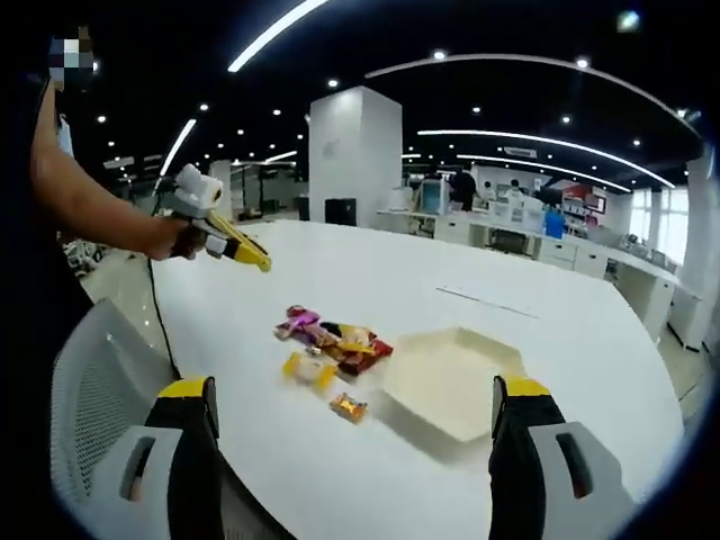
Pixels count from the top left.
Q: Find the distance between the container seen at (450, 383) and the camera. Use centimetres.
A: 28.1 centimetres
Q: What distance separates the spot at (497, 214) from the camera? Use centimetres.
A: 205.2 centimetres
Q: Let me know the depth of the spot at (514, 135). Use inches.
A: 137.6 inches
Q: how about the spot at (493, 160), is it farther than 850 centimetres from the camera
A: no
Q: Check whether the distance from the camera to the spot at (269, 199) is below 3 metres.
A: no
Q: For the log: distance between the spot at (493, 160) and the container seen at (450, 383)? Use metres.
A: 6.672 metres
